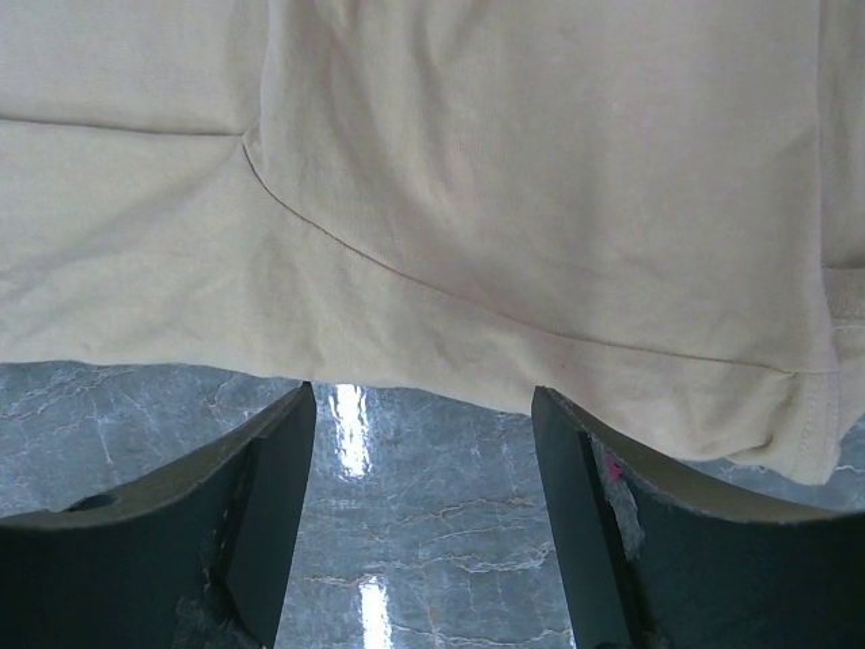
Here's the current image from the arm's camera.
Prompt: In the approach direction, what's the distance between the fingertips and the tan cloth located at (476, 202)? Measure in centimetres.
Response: 7.9

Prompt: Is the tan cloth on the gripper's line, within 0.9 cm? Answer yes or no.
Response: No

